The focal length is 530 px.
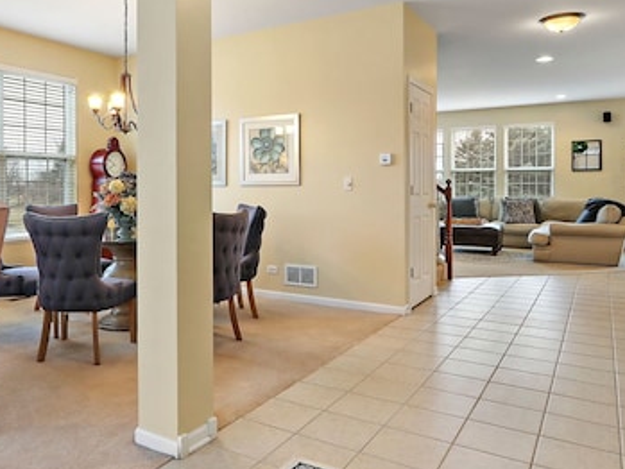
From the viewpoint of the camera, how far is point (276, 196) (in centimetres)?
541

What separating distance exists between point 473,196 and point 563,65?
4531mm

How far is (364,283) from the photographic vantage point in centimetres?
507

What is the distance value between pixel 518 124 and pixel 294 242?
7596 mm

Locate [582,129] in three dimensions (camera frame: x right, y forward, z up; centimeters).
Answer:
(500, 1081, 205)

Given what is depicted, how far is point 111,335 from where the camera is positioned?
13.1 feet

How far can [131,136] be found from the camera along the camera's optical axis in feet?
20.4

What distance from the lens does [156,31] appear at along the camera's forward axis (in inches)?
83.8

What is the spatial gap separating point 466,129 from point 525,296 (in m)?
6.48

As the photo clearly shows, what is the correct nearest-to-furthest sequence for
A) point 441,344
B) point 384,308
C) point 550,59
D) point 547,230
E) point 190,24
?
point 190,24 → point 441,344 → point 384,308 → point 550,59 → point 547,230

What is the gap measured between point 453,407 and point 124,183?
2663 millimetres

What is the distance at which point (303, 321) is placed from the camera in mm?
4601

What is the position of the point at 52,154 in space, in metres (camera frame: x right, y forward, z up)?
(-2.92, 5.58, 0.89)

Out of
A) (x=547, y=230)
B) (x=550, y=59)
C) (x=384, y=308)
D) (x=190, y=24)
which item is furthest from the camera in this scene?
(x=547, y=230)

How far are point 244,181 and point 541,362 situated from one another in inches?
122

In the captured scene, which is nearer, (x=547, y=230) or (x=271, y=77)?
(x=271, y=77)

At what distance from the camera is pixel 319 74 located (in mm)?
5063

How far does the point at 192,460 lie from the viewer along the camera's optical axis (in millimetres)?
2272

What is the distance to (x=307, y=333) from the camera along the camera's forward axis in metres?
4.23

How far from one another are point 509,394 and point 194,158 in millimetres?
2181

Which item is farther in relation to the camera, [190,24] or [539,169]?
[539,169]

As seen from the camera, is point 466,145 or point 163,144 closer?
point 163,144

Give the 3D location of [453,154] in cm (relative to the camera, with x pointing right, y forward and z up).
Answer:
(292, 1183, 175)
